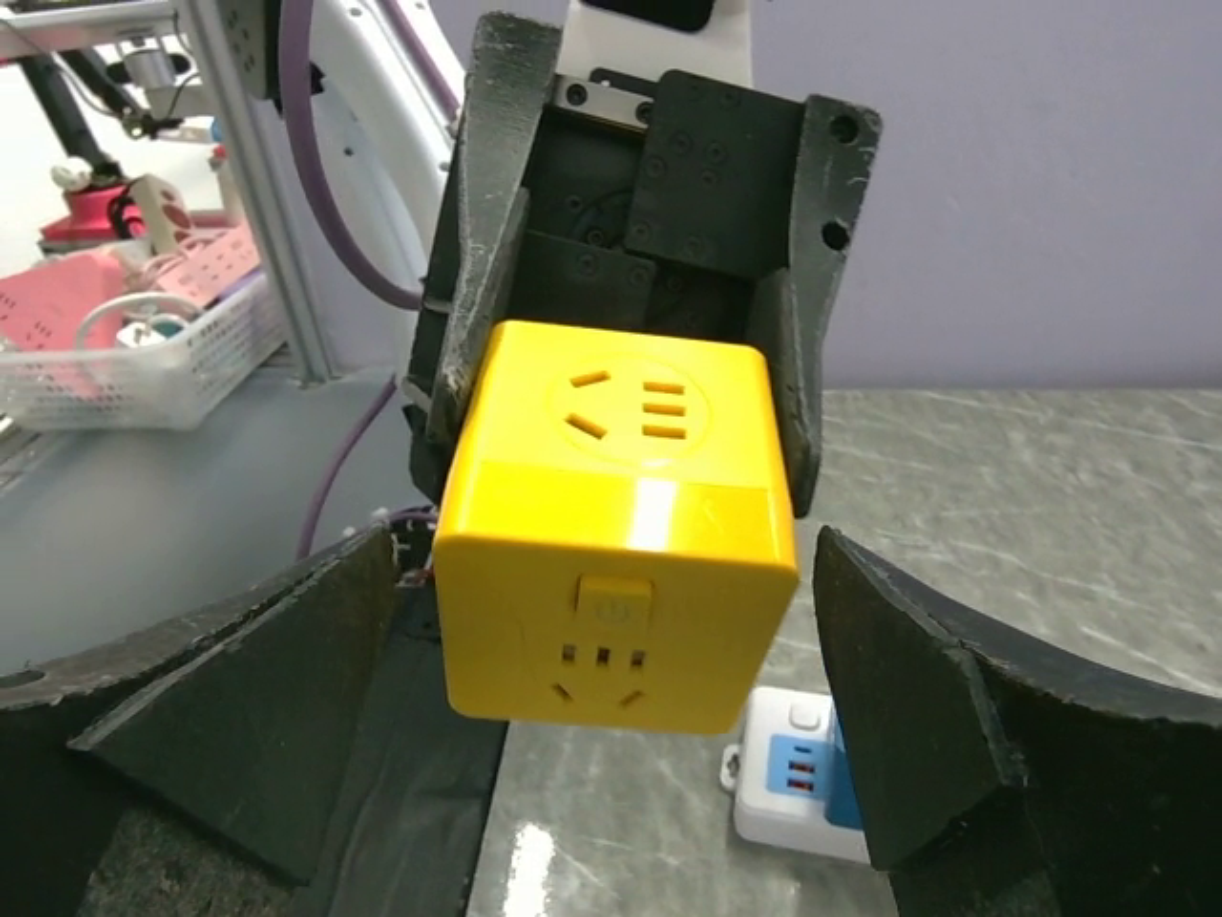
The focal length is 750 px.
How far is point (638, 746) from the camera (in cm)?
43.4
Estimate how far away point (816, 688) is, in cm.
46.1
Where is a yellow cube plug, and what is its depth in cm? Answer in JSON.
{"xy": [617, 564], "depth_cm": 11.7}
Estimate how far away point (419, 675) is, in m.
0.48
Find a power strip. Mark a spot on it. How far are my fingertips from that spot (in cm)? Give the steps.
Where the fingertips would meet: pixel (598, 547), depth ≈ 14.9 cm
Power strip: pixel (787, 774), depth ≈ 38.1 cm
Forward = object depth - fingertip depth = 38.1 - 14.9 = 23.2 cm
Right of the fingertips ≈ 8.8 cm
Down from the fingertips ≈ 14.4 cm
Total distance = √(forward² + right² + down²) = √(23.2² + 8.8² + 14.4²) = 28.7 cm
